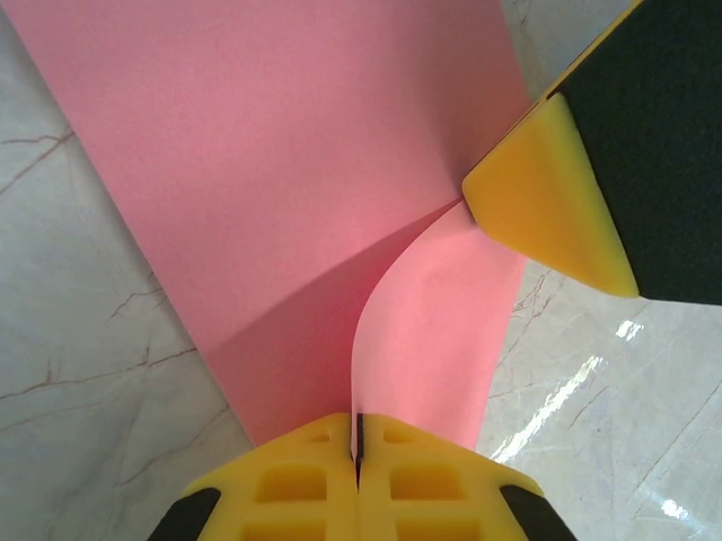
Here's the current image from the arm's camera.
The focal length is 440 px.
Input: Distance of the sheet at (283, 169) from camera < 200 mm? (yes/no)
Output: yes
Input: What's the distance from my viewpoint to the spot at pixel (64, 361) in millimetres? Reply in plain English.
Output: The distance between the camera and the spot at pixel (64, 361) comes out to 73 mm.
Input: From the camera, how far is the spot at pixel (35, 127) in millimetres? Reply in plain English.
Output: The camera sees the spot at pixel (35, 127) at a depth of 70 mm.
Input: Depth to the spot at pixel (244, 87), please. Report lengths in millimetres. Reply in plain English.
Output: Measured from the camera, the spot at pixel (244, 87) is 82 mm away.
